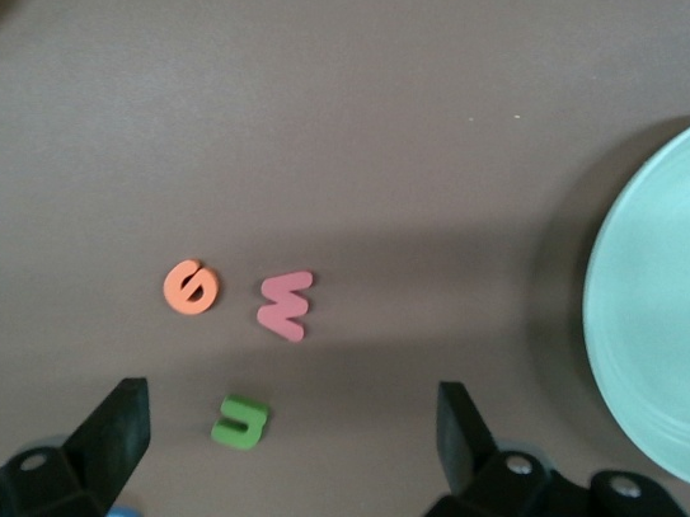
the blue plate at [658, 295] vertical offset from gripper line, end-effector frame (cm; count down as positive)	-0.8
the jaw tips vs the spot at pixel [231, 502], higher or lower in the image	higher
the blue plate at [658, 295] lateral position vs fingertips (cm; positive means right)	18.0
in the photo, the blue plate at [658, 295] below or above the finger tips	above
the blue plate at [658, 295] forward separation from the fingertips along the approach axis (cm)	8.6
